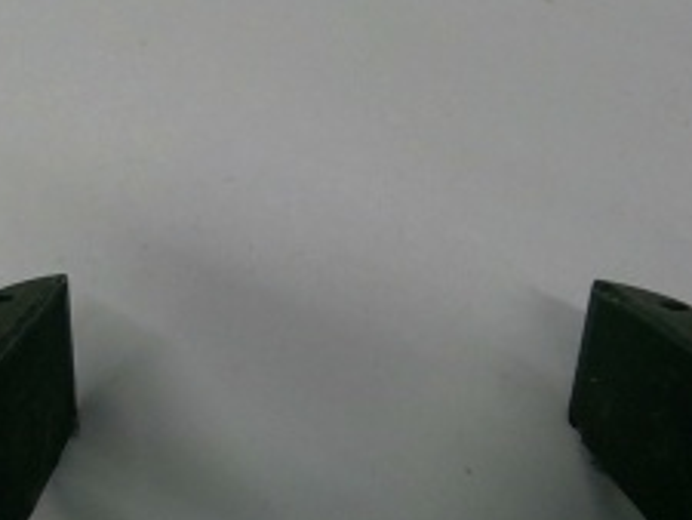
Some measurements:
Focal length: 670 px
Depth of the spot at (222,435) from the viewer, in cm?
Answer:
9.9 cm
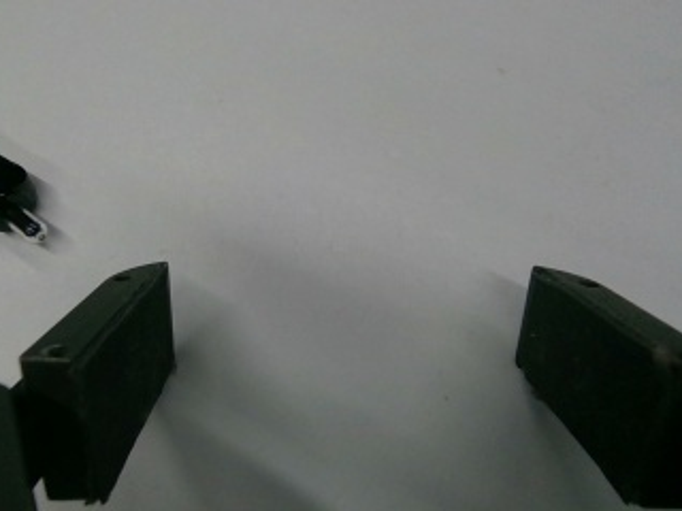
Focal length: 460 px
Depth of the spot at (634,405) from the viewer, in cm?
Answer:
6.7 cm
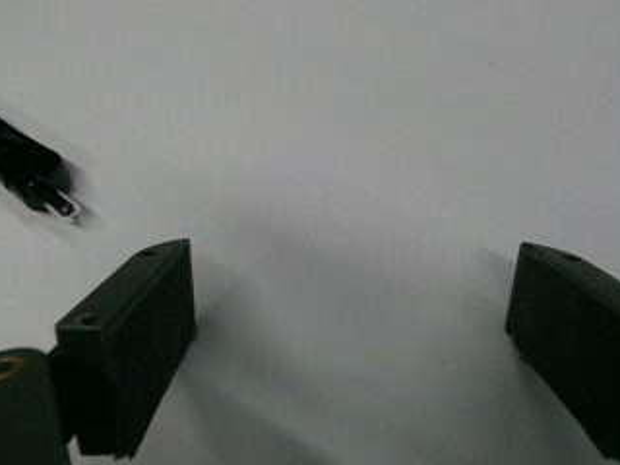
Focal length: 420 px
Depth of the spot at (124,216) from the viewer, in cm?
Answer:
11.8 cm
